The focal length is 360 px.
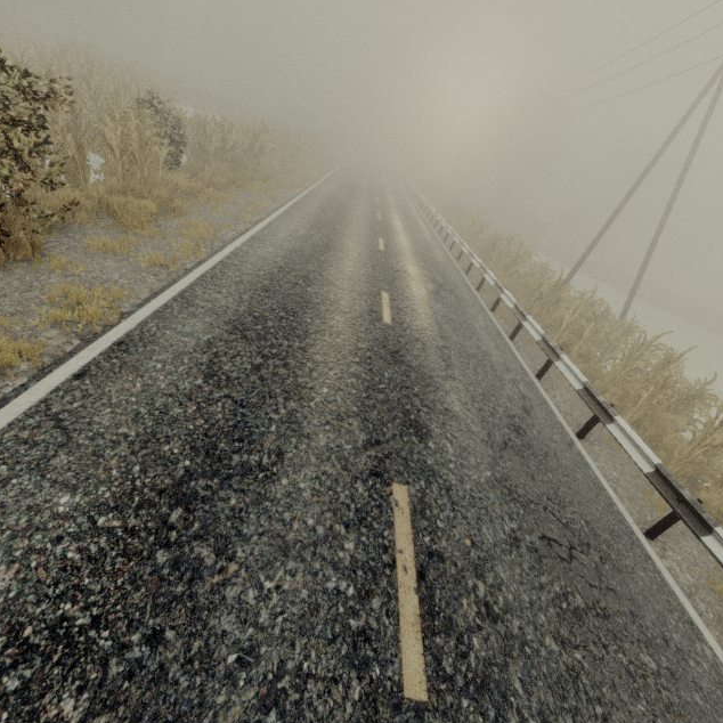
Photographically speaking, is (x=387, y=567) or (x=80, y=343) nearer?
(x=387, y=567)

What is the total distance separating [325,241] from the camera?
10908mm

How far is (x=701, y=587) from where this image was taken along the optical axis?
4787 mm

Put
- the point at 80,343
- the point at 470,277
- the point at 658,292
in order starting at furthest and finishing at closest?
the point at 658,292 → the point at 470,277 → the point at 80,343

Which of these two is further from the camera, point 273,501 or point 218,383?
point 218,383

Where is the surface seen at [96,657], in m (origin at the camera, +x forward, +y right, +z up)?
(2.06, -1.50, -1.67)

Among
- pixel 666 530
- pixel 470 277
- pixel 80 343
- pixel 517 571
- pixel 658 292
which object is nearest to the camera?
pixel 517 571

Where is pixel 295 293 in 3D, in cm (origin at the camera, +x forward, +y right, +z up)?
(707, -127, 132)

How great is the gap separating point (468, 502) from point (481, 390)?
9.34ft

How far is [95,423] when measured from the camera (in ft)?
10.8

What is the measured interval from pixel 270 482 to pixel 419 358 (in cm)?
393

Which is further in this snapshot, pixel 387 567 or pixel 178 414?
pixel 178 414

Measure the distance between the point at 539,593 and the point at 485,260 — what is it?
1735cm

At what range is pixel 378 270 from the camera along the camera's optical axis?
33.6 feet

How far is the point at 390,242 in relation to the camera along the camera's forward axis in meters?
14.0

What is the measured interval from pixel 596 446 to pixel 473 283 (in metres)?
9.03

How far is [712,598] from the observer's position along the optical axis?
4.70 metres

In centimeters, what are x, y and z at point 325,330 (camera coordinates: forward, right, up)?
(623, -62, 54)

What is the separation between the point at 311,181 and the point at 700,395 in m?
19.5

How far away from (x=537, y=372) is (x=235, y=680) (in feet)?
28.4

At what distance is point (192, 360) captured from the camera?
14.6 feet

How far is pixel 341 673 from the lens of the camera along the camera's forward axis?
2.39 meters
